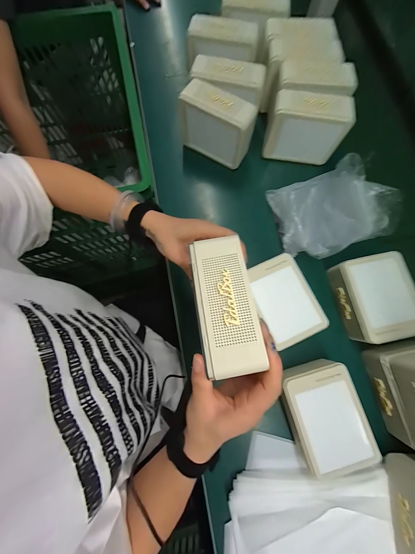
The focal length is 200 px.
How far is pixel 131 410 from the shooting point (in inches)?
9.41

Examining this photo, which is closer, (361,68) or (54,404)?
(54,404)

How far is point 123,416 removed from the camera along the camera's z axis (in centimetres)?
22.2

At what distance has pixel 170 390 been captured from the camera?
411 mm

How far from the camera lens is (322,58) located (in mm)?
371

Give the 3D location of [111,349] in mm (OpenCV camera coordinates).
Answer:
(-127, 96, 272)

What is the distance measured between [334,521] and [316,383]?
190 mm

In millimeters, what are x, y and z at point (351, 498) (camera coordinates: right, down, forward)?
(212, 325, 301)

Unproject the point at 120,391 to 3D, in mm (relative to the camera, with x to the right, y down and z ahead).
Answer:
(-100, 131, 236)

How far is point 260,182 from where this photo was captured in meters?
0.49

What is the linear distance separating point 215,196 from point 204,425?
1.616 feet

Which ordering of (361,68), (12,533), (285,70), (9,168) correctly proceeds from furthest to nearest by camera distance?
1. (361,68)
2. (285,70)
3. (9,168)
4. (12,533)

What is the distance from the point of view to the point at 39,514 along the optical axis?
0.458ft

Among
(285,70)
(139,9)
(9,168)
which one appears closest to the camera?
(9,168)

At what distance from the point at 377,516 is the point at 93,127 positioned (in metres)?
1.12

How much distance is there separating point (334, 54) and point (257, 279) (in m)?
0.44

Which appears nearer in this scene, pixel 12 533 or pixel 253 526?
pixel 12 533

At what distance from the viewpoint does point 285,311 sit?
34.1cm

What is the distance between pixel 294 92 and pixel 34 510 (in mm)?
599

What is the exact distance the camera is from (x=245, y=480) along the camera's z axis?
0.33 metres

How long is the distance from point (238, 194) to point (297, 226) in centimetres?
21.8

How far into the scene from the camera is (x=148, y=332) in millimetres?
452

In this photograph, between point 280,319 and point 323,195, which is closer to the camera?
point 280,319
